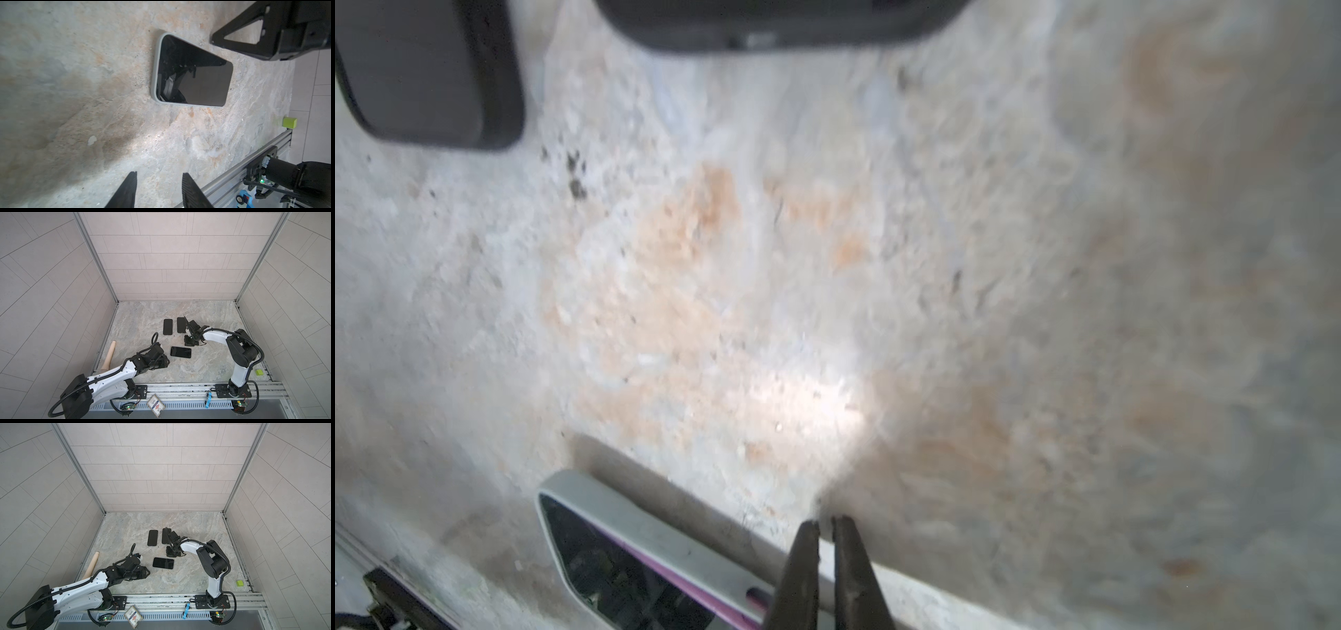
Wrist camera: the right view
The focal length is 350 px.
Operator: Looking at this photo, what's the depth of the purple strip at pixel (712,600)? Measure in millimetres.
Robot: The camera is 105 mm from the purple strip at pixel (712,600).
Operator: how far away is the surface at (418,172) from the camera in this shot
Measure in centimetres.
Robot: About 12.3 cm.
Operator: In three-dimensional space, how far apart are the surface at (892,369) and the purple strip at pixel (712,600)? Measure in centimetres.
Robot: Around 8.7 cm, point to point.
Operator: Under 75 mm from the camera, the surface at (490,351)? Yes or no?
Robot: No
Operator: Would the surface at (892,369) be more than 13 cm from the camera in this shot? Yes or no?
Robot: No
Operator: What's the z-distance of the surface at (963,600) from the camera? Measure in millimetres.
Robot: It's about 87 mm away.
